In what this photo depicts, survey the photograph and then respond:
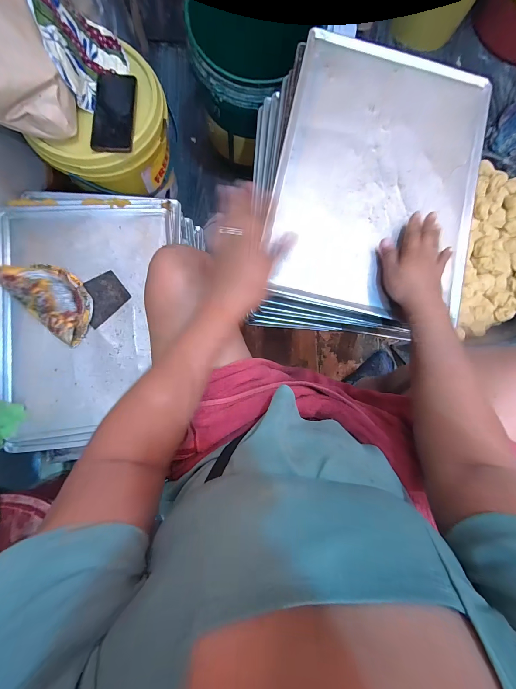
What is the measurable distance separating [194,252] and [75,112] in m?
0.40

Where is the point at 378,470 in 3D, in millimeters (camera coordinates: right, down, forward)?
(155, 162, 355)

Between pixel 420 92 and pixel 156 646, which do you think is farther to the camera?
pixel 420 92

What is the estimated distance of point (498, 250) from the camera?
809 millimetres

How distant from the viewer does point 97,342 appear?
56.3 cm

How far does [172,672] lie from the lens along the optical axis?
0.445ft

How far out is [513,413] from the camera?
1.480 feet

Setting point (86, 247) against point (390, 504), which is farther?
point (86, 247)

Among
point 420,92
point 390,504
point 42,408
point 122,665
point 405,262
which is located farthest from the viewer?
point 42,408

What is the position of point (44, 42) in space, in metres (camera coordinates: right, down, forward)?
(-0.348, -0.492, 0.450)

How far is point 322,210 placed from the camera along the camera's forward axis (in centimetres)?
44.2

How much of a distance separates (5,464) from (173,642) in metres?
0.82

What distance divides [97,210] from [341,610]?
0.73 m

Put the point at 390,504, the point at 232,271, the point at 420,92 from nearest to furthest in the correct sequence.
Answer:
the point at 390,504
the point at 232,271
the point at 420,92

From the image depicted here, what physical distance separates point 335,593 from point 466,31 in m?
1.59

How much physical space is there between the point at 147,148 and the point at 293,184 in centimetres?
33.9

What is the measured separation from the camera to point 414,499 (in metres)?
0.39

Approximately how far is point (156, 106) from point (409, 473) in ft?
2.65

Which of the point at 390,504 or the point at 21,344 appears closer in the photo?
the point at 390,504

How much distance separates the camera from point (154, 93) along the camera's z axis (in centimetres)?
55.6

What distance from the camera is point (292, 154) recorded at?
438 millimetres

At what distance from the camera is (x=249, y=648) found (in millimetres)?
148

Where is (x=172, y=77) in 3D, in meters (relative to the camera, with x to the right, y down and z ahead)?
(-0.275, -0.860, 0.890)
